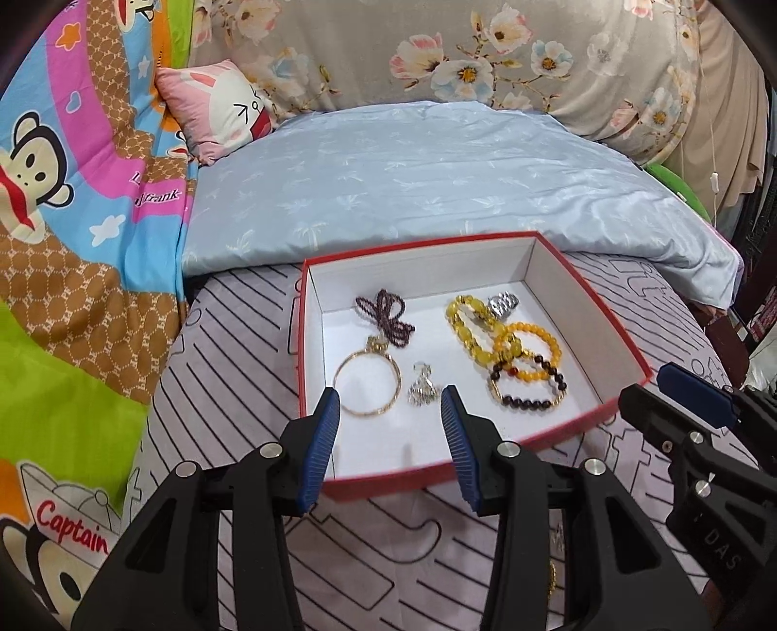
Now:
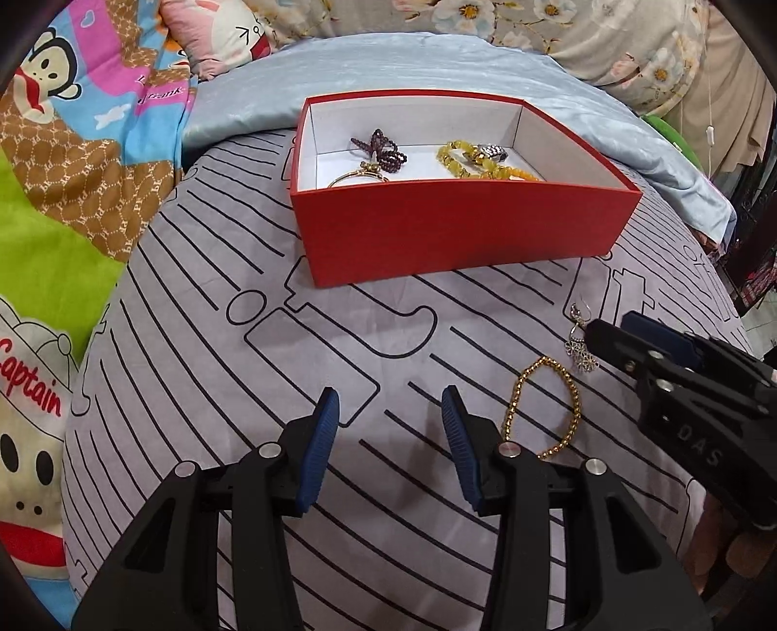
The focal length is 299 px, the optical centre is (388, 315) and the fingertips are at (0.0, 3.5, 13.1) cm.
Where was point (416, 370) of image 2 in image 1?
[423, 572]
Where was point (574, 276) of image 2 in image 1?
[578, 446]
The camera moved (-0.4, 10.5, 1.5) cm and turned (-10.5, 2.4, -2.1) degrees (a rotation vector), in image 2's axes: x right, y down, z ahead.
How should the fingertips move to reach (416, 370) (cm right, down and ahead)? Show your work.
Same point in image 1: (423, 572)
Lens distortion: too large to triangulate
Depth by eye ≈ 14.4 cm
Right of the camera = (x - centre x) * depth / focal length = (416 - 388) * 14.4 / 299 = 1.3 cm
Down from the camera = (y - centre y) * depth / focal length = (370 - 315) * 14.4 / 299 = 2.6 cm
From the fingertips = (right, down, depth) - fingertips = (1.3, 2.6, 14.4) - (0.0, 3.5, 13.1) = (1.3, -0.9, 1.3) cm
Would closing now pinch that exact spot? maybe
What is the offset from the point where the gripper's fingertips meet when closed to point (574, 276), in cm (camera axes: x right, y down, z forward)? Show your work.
Same point in image 1: (578, 446)
Lens distortion: too large to triangulate
Depth by eye ≈ 17.9 cm
Right of the camera ≈ 13.0 cm
Down from the camera ≈ -2.7 cm
From the fingertips = (right, down, depth) - fingertips = (13.0, -2.7, 17.9) - (0.0, 3.5, 13.1) = (13.0, -6.2, 4.8) cm
Would closing now pinch that exact spot? no
